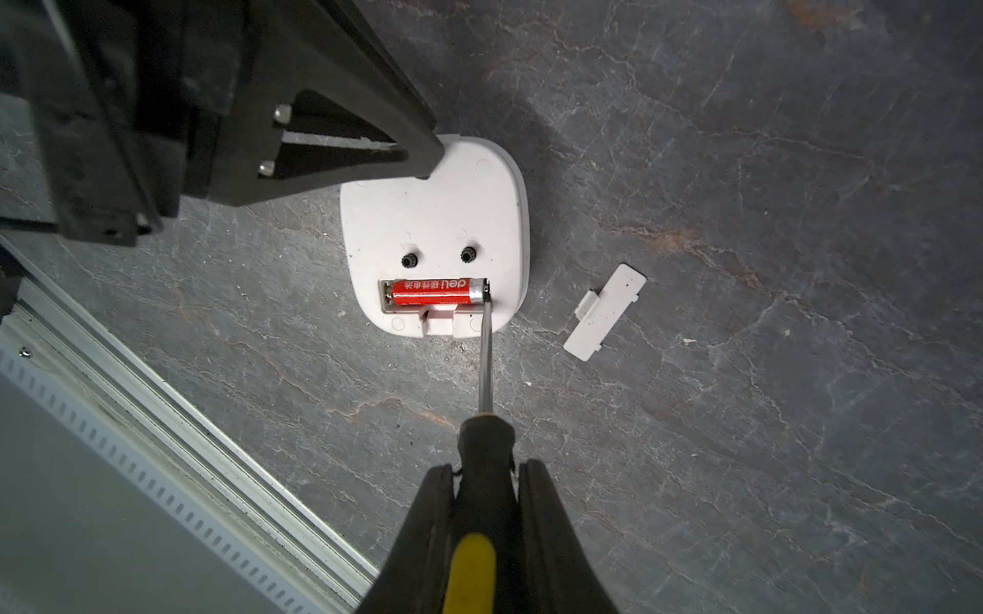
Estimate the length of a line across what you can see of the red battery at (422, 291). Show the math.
Physical span: about 5.2 cm
Edge pixels: (386, 293), (483, 290)
Span in pixels = sqrt((483 - 386)^2 + (293 - 290)^2) = 97 px
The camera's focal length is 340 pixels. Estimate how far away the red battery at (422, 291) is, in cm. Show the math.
Depth = focal length * physical span / span in pixels = 340 * 5.2 / 97 = 18.2 cm
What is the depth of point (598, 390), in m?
0.218
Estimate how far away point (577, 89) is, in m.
0.172
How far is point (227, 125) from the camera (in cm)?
9.5
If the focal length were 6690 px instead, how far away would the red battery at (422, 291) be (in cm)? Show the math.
Depth = focal length * physical span / span in pixels = 6690 * 5.2 / 97 = 358.6 cm
